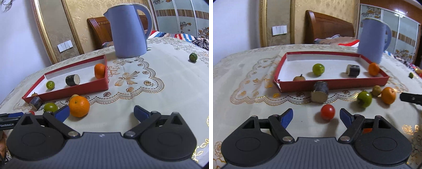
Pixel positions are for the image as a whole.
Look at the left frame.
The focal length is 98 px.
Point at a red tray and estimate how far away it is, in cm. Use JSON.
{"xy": [73, 91], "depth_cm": 24.3}
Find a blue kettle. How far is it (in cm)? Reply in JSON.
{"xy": [128, 30], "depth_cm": 33.7}
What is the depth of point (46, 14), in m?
0.761
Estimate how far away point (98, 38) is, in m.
1.187
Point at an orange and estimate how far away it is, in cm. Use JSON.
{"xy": [79, 106], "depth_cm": 17.3}
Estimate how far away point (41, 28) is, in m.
0.770
